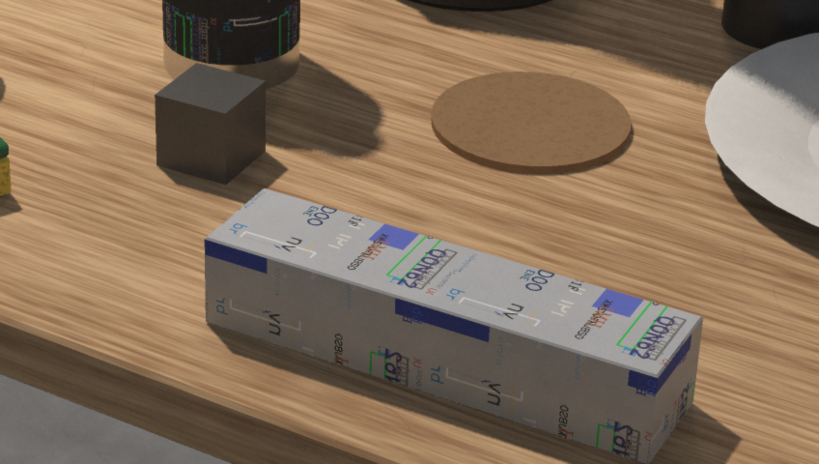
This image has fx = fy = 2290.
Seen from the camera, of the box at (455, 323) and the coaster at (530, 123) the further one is the coaster.
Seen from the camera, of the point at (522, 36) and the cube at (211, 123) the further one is the point at (522, 36).
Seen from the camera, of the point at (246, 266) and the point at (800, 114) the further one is the point at (800, 114).
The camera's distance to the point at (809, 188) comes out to 1014 mm.
